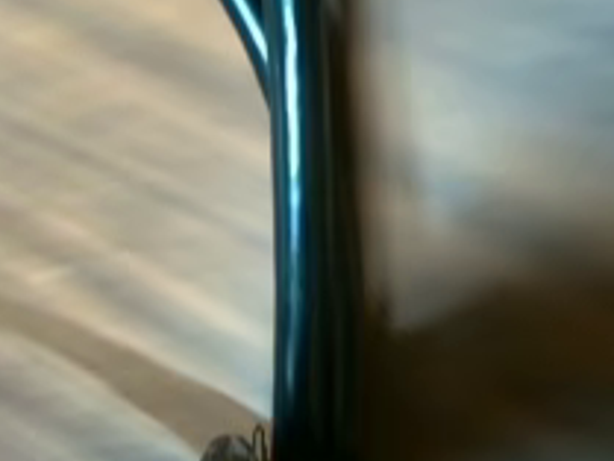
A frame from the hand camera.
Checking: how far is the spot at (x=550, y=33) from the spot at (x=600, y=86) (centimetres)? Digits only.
0.6
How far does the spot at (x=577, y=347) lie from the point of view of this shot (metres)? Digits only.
0.086
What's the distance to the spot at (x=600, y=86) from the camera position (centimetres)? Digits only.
7.5
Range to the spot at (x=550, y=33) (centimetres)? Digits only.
7.6
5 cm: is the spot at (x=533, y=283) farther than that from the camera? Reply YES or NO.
YES
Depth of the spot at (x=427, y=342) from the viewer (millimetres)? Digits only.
94
